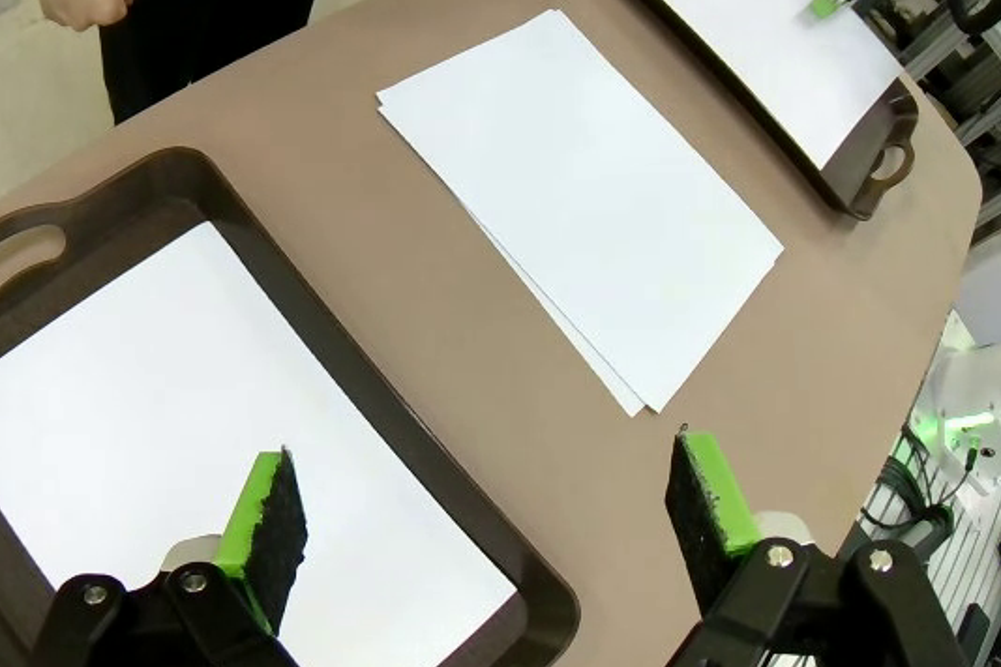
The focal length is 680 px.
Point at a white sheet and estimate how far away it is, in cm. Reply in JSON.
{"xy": [582, 182], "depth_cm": 51.0}
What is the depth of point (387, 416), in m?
0.39
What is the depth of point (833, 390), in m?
0.51
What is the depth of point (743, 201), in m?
0.55
